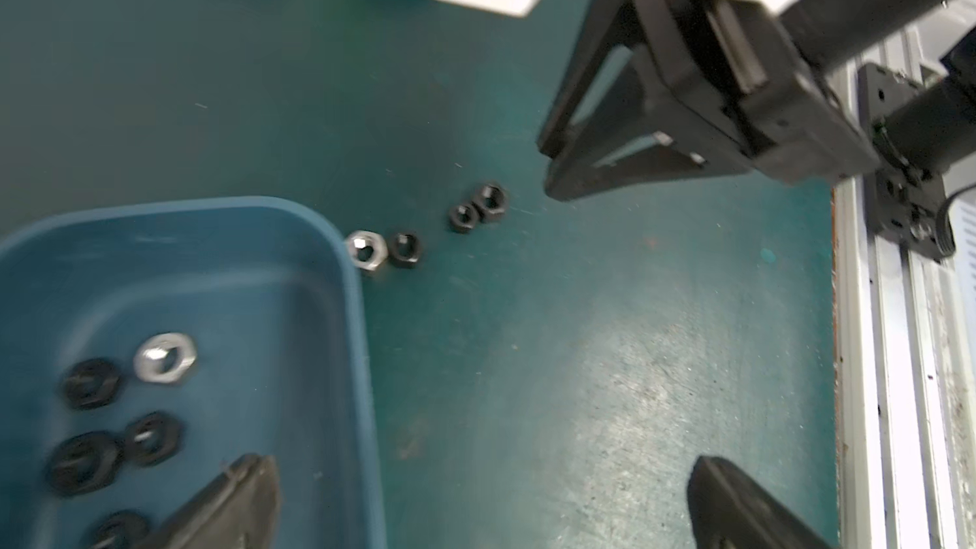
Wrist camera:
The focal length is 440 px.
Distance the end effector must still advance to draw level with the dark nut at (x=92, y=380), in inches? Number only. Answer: 4.0
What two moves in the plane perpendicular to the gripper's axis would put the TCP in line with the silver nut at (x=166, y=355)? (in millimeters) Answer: 165 left; 68 down
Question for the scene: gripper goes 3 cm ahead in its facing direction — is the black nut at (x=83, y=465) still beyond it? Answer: yes
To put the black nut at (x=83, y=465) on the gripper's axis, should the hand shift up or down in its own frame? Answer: down
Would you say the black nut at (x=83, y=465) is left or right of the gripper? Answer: left
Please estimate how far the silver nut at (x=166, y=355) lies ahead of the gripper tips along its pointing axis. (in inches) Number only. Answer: 4.5
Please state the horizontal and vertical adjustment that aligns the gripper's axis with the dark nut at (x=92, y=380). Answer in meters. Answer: 0.194 left; 0.070 down
